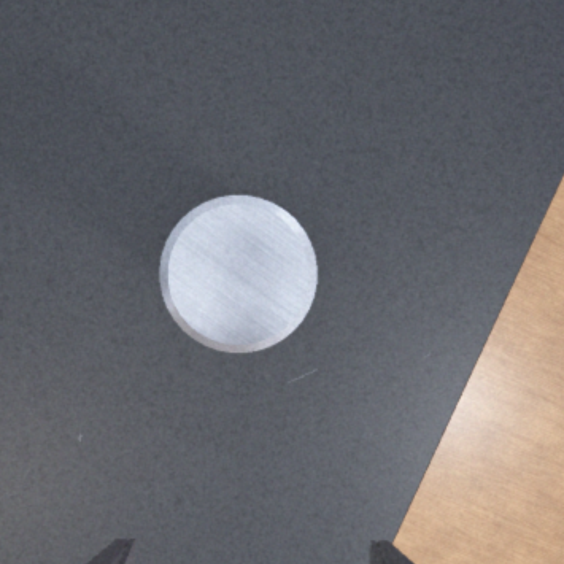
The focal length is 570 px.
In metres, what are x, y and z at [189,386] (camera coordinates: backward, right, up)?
(-0.360, -0.059, -0.067)

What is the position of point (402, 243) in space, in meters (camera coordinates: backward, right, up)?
(-0.363, 0.075, 0.023)

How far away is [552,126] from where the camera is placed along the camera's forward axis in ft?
1.20

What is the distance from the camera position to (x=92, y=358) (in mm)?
355

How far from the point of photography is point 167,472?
14.23 inches

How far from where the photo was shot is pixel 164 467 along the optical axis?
36.1 centimetres

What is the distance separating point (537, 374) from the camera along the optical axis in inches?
43.25

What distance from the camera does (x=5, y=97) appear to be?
0.34m

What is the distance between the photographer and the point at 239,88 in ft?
1.16

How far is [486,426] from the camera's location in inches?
43.23

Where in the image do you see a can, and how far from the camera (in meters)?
(239, 274), 0.236 meters

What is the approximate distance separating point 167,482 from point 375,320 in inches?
6.66
